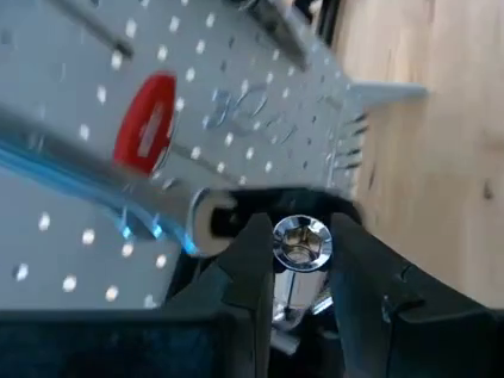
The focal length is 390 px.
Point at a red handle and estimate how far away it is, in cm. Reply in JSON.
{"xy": [147, 125], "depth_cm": 21.2}
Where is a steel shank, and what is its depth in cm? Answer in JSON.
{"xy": [28, 157], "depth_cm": 13.3}
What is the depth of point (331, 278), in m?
0.093
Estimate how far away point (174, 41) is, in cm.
26.2
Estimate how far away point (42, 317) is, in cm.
3.5
